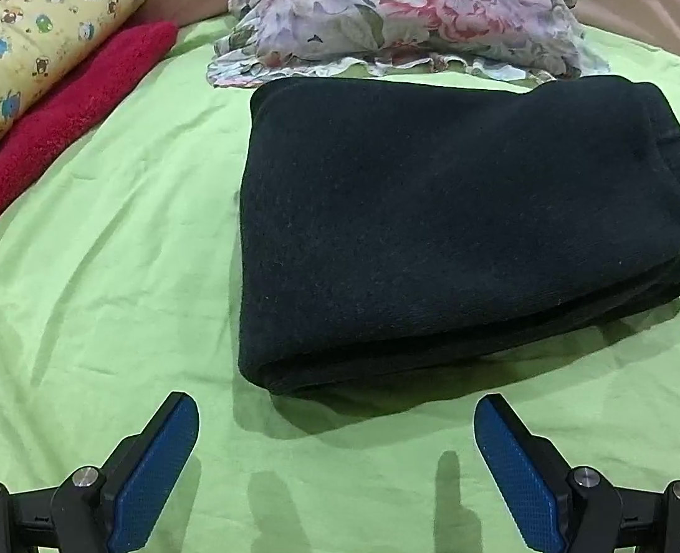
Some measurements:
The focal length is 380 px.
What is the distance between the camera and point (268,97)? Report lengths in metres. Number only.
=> 0.195
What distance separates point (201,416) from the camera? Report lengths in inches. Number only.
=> 6.3
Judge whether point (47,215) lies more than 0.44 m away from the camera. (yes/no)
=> No.
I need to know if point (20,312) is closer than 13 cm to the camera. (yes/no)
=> No.
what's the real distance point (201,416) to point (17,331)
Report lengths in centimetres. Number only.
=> 15.6
